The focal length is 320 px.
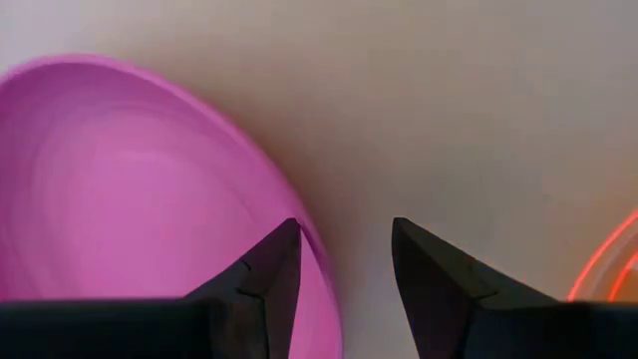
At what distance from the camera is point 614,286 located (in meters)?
0.096

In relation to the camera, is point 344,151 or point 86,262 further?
point 86,262

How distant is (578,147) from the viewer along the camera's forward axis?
0.290ft

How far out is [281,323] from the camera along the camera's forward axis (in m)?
0.070

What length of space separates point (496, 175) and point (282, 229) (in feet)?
0.217

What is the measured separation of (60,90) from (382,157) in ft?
0.418

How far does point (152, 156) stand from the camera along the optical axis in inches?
5.17

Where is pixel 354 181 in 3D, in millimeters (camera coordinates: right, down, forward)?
(12, 0, 114)

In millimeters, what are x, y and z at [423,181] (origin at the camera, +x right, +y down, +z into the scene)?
(34, 0, 106)

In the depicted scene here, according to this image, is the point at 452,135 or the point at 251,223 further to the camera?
the point at 251,223

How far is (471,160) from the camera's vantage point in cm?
9.9

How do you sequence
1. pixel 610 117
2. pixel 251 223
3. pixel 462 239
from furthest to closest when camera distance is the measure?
1. pixel 251 223
2. pixel 462 239
3. pixel 610 117

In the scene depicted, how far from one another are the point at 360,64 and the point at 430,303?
72 mm

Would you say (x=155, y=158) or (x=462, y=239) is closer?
(x=462, y=239)

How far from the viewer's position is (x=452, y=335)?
71 mm

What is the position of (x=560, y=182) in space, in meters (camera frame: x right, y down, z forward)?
(0.069, 0.001, 0.092)

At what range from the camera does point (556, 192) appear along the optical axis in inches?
3.67

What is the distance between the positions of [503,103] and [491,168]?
1.9cm

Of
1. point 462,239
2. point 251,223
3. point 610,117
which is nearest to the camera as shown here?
point 610,117

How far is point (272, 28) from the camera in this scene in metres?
0.108

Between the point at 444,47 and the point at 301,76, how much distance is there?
0.045m

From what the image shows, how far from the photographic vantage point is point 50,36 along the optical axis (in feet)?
0.472
